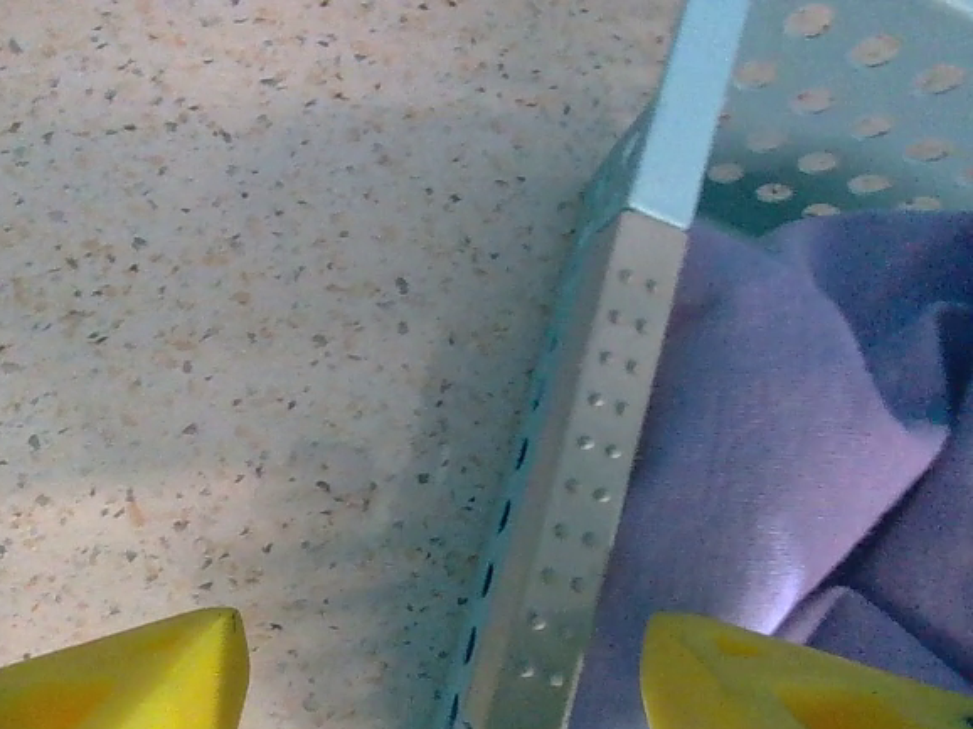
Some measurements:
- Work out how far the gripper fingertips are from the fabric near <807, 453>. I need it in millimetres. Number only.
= 60
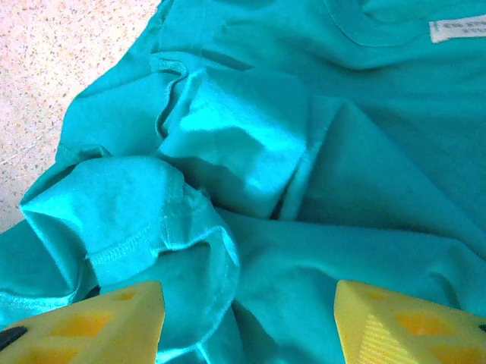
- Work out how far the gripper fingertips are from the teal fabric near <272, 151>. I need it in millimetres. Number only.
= 54
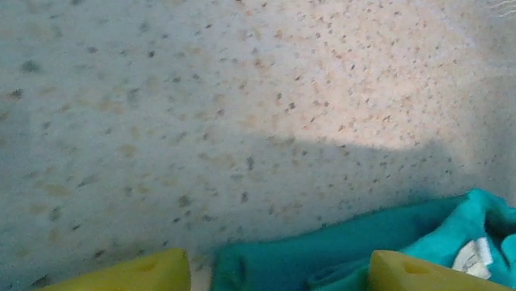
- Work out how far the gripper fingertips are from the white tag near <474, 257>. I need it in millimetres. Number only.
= 98
